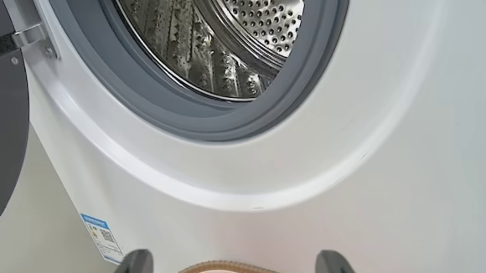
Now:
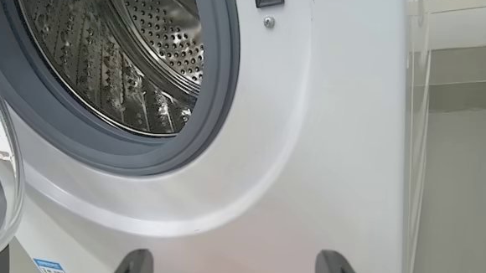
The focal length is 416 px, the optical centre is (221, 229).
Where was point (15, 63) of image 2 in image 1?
[86, 3]
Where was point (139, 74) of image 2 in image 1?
[209, 31]
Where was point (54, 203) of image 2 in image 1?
[110, 159]
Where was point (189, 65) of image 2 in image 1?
[264, 27]
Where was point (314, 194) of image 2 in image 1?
[406, 185]
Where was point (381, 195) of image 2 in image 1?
out of view
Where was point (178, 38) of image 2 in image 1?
out of view
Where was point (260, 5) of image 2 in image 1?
out of view
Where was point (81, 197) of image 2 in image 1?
[138, 156]
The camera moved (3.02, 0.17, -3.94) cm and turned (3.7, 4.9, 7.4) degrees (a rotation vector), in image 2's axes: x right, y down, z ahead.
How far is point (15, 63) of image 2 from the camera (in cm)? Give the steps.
In image 1: (86, 3)
Lens distortion: small
With the camera's turn undone = (86, 3) rotated by (-3.7, -4.9, -7.4) degrees = (24, 51)
Parallax in y = 51 - 63 = -12 px
Pixels from centre = 51 - 229 = -178 px
Depth = (focal length * move down - pixels from centre * move ahead) / parallax = (416 * 0.17 - (-178) * (-3.94)) / (-12) = (70.72 - 701.32) / (-12) = -630.6 / (-12) = 52.6 cm
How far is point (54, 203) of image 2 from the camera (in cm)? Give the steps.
In image 1: (110, 159)
Lens distortion: small
With the camera's turn undone = (110, 159) rotated by (-3.7, -4.9, -7.4) degrees = (65, 202)
Parallax in x = 65 - 54 = 11 px
Pixels from centre = 65 - 221 = -156 px
Depth = (focal length * move right - pixels from centre * move ahead) / parallax = (416 * 3.02 - (-156) * (-3.94)) / 11 = (1256.32 - 614.64) / 11 = 641.68 / 11 = 58.3 cm
